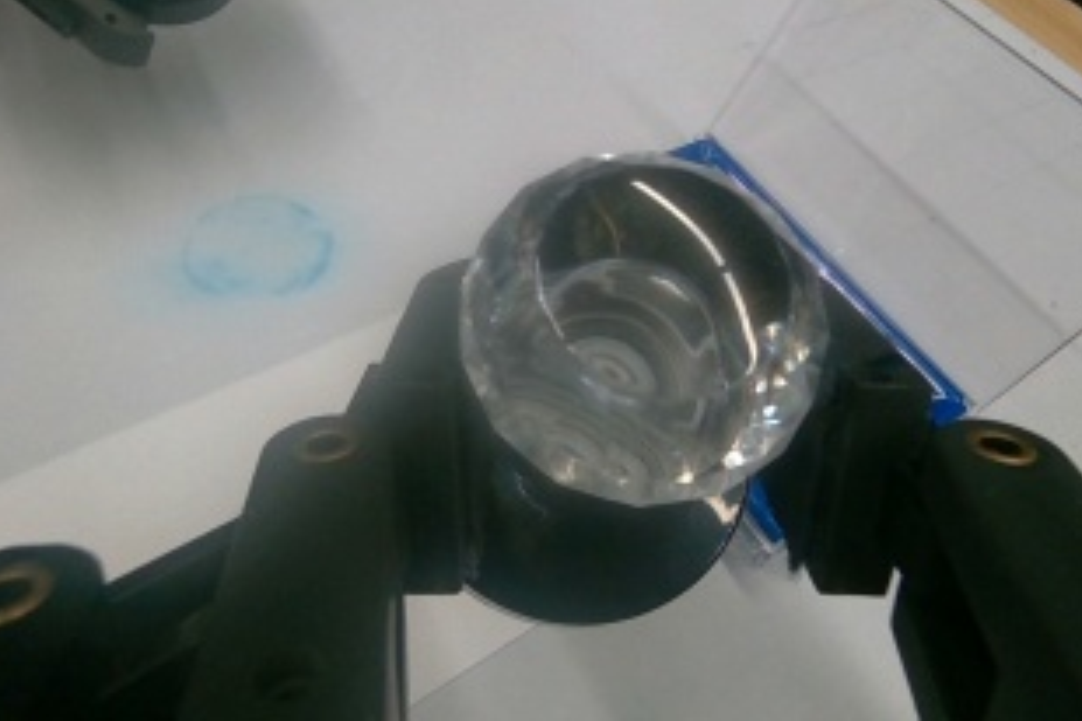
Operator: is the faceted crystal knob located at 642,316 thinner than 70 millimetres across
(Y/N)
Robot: Y
